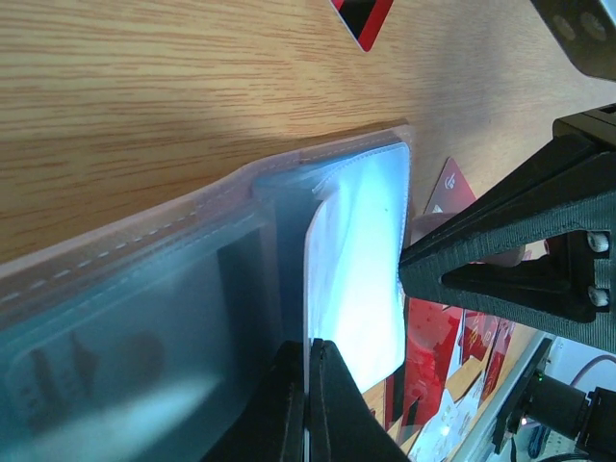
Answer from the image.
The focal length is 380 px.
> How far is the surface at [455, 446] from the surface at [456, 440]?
0.4 inches
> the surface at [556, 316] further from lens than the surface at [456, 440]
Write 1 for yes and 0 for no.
0
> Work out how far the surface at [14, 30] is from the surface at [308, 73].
2.5 inches
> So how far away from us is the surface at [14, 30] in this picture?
2.2 inches
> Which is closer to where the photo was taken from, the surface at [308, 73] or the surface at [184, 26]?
the surface at [184, 26]
